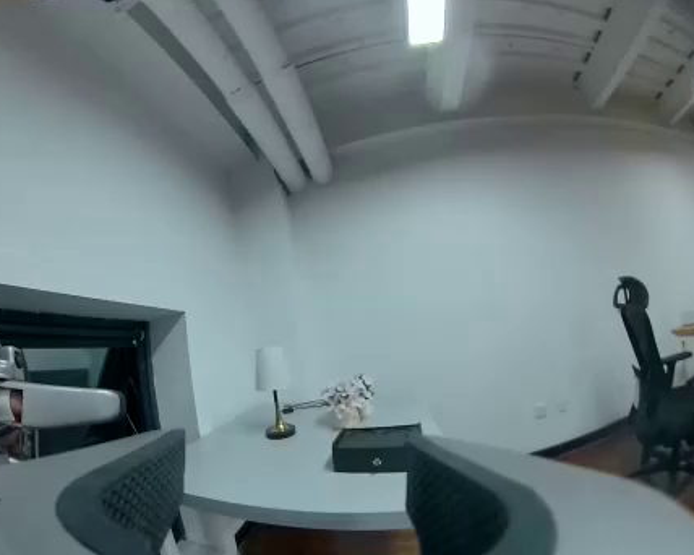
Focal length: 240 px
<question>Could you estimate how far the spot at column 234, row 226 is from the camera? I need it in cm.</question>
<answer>165.6 cm.</answer>
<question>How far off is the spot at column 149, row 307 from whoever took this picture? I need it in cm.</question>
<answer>77.7 cm.</answer>
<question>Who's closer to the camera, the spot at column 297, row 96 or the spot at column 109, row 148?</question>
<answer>The spot at column 109, row 148.</answer>
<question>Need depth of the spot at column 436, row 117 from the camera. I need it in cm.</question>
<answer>170.9 cm.</answer>
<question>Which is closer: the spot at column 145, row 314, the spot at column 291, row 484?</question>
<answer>The spot at column 291, row 484.</answer>
